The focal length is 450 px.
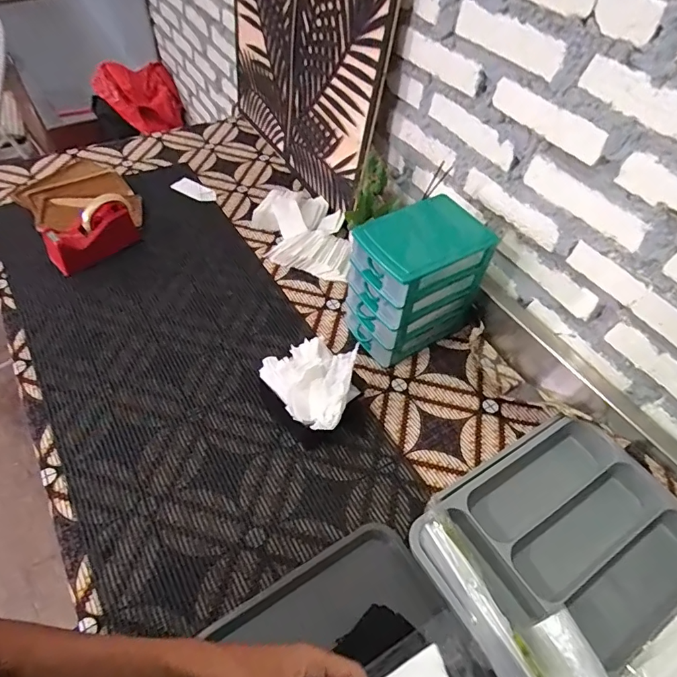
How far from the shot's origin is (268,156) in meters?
1.23

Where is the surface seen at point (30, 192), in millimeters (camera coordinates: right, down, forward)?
(-704, -333, 1038)

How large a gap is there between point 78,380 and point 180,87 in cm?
182.0

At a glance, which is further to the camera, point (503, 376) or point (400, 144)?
point (400, 144)

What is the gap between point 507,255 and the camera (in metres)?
0.78

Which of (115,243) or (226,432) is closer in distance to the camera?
(226,432)

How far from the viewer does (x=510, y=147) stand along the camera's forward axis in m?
0.69

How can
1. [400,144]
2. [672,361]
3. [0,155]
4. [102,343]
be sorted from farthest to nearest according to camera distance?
[0,155]
[400,144]
[102,343]
[672,361]

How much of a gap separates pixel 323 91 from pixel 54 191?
63.8cm

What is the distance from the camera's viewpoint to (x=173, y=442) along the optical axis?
667 millimetres

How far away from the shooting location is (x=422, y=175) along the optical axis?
0.89m

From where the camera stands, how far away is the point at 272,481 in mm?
642

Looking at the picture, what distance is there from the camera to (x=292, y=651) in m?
0.35

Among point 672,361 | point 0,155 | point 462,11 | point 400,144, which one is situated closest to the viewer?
point 672,361

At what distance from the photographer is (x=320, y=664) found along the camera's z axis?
0.35 m

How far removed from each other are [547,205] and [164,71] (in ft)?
6.60

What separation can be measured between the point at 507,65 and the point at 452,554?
65.2cm

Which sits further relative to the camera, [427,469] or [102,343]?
[102,343]

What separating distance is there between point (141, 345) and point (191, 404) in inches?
6.39

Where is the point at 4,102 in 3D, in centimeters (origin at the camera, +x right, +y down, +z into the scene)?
(-156.1, -110.2, 213.8)

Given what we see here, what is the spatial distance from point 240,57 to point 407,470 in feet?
3.88

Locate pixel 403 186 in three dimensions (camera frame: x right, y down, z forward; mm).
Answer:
(132, -308, 938)

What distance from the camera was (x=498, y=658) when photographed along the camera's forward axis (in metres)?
0.48
